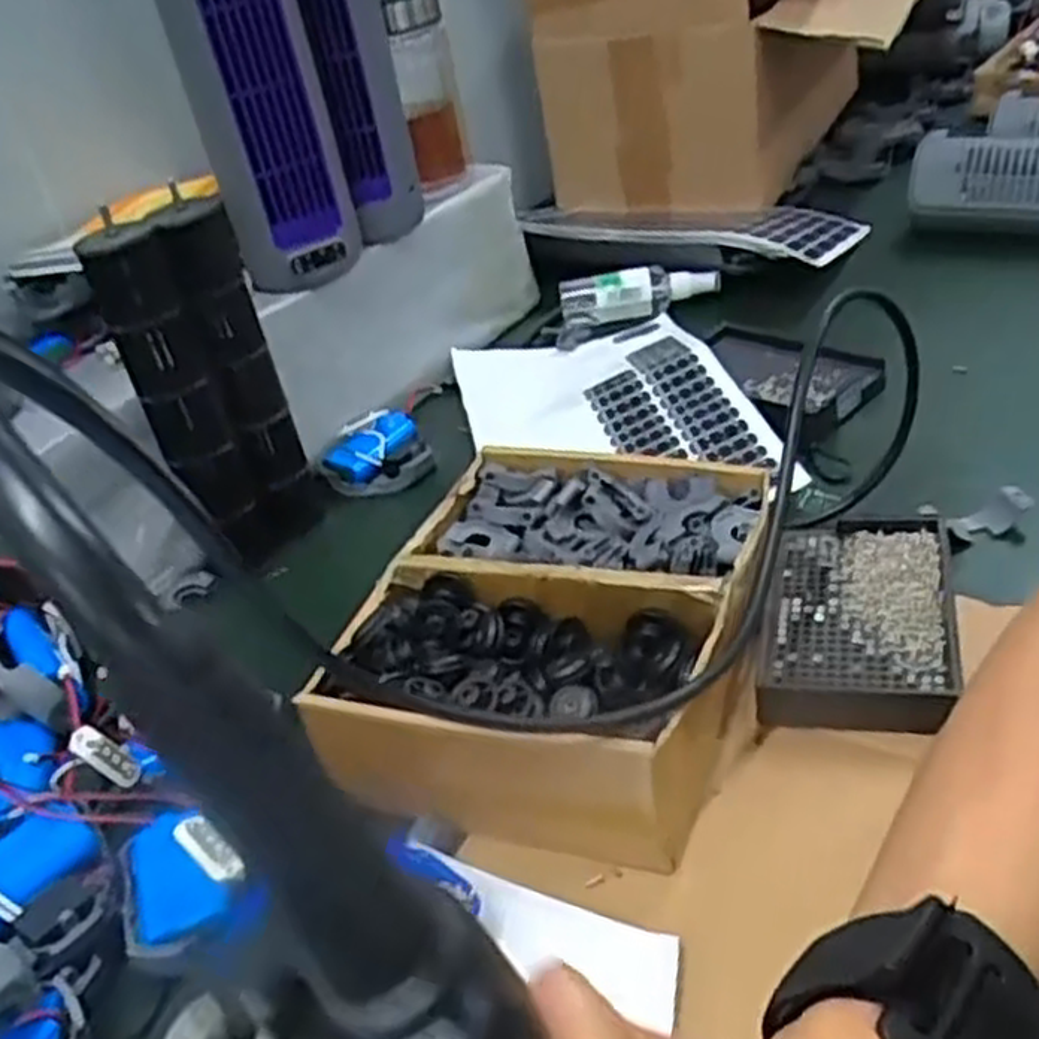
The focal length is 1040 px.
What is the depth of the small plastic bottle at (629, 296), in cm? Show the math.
Endpoints: (560, 306), (720, 279)
Physical span ≈ 13.6 cm
Span in the image = √((720 − 560)² + (306 − 279)²) = 162 px
Depth = focal length × physical span / span in the image = 1040 × 13.6 / 162 = 87.3 cm
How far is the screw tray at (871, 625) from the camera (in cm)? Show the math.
Endpoints: (860, 518), (860, 731)
Physical span ≈ 10.6 cm
Span in the image = 731 − 518 = 213 px
Depth = focal length × physical span / span in the image = 1040 × 10.6 / 213 = 51.8 cm
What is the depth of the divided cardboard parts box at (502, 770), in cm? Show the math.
Endpoints: (295, 697), (754, 697)
Physical span ≈ 22.3 cm
Span in the image = 754 − 295 = 459 px
Depth = focal length × physical span / span in the image = 1040 × 22.3 / 459 = 50.5 cm
